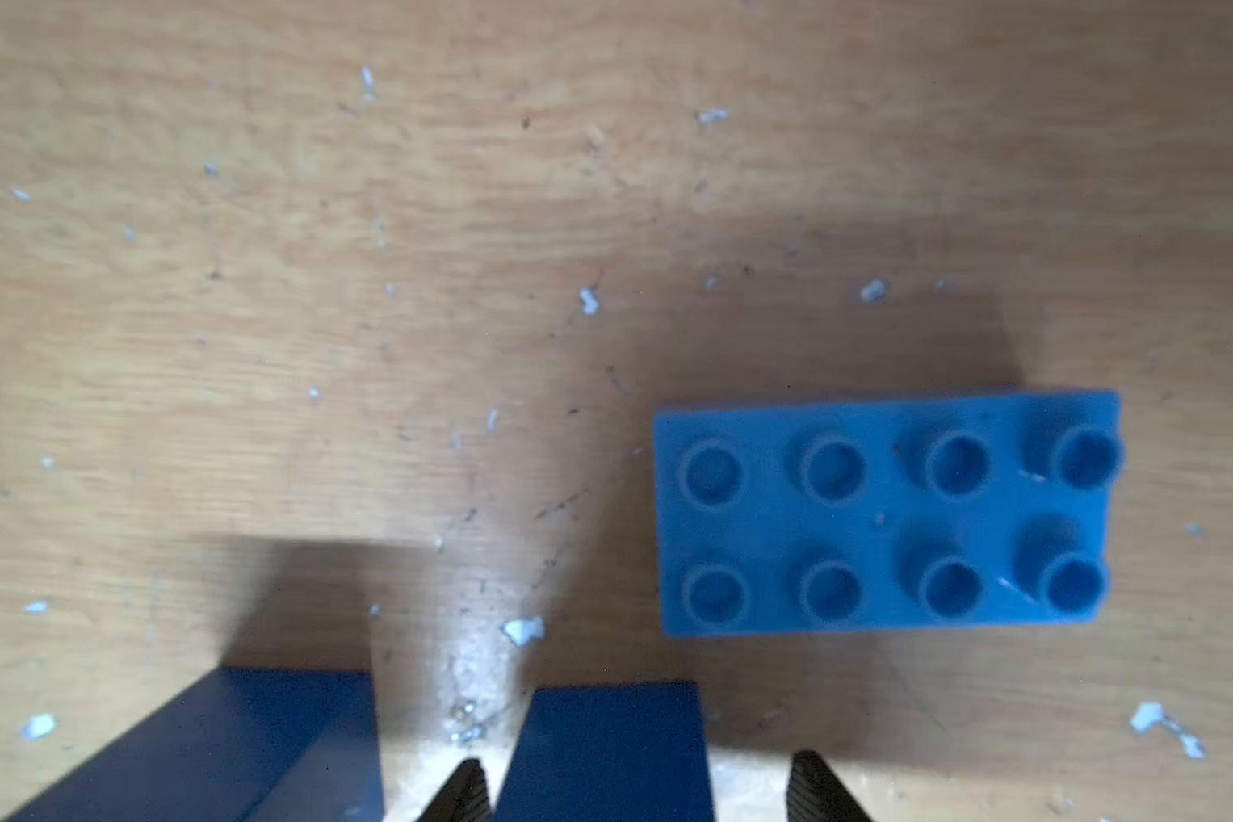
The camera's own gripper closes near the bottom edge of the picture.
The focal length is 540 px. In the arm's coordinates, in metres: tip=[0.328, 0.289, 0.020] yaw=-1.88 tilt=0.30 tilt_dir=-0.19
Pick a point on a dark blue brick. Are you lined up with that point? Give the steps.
Dark blue brick: at (604, 819)
Going straight down, the gripper lands at: (628, 786)
Offset right in the image ≈ -0.003 m
Offset up in the image ≈ 0.012 m (as if seen from straight overhead; perspective puts the point's pixel below the landing spot)
Image right, in the arm's axes = (cos(yaw), sin(yaw)) = (cos(-1.88), sin(-1.88)) = (-0.304, -0.953)
Image up, in the arm's axes = (-sin(yaw), cos(yaw)) = (0.953, -0.304)
Move = offset right × image right + offset up × image up = -0.003 × (-0.304, -0.953) + 0.012 × (0.953, -0.304) = (0.012, -0.001) m
Goal = tip + move = (0.328, 0.289) + (0.012, -0.001) = (0.340, 0.288) m
Distance to move = √(0.012² + (-0.001)²) = 0.012 m
Lined up (within 0.02 m)? 0.012 < 0.02, so yes
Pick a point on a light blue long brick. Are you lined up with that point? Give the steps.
Light blue long brick: at (884, 512)
Going straight down, the gripper lands at: (628, 786)
Offset right in the image ≈ 0.036 m
Offset up in the image ≈ 0.048 m
Image right, in the arm's axes = (cos(yaw), sin(yaw)) = (cos(-1.88), sin(-1.88)) = (-0.304, -0.953)
Image up, in the arm's axes = (-sin(yaw), cos(yaw)) = (0.953, -0.304)
Move = offset right × image right + offset up × image up = 0.036 × (-0.304, -0.953) + 0.048 × (0.953, -0.304) = (0.035, -0.049) m
Goal = tip + move = (0.328, 0.289) + (0.035, -0.049) = (0.363, 0.240) m
Distance to move = √(0.035² + (-0.049)²) = 0.060 m
Lined up (within 0.02 m)? 0.060 ≥ 0.02, so no
